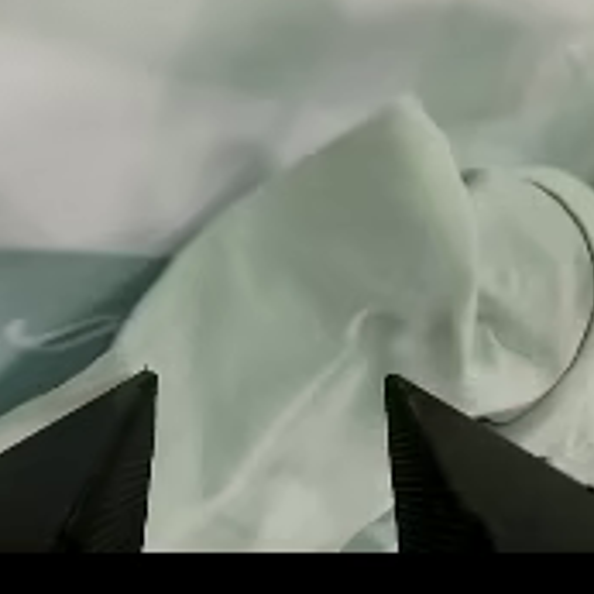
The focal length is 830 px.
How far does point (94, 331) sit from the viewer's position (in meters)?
0.190

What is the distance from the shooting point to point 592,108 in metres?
0.300

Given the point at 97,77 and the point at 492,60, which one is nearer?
the point at 97,77

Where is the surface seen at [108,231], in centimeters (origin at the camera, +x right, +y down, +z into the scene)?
(-4.1, -1.4, 18.0)

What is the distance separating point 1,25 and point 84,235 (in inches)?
1.86

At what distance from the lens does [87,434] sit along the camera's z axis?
9.2 centimetres

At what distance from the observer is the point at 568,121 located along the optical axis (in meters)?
0.293

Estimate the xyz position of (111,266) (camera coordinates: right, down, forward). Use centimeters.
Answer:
(-4.2, -0.7, 18.5)

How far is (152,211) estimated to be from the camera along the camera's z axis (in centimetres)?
18.6

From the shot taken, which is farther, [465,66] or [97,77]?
[465,66]

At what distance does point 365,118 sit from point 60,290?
0.094 meters

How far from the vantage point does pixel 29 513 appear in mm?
75

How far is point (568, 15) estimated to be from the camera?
263mm

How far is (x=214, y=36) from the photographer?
17.6 cm

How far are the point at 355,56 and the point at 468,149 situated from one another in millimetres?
66

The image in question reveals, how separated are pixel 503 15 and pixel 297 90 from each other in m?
0.080

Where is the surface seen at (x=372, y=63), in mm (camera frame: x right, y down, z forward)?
(20, -61, 213)

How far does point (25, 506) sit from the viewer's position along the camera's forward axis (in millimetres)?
76

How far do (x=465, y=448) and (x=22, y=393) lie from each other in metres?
0.122
